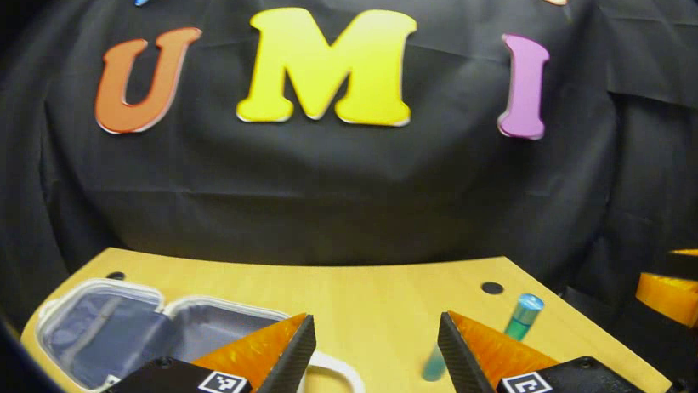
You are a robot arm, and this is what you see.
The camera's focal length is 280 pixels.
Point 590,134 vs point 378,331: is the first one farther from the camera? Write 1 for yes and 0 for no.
1

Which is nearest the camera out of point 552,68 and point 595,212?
point 552,68

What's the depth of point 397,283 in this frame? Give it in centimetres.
49.3

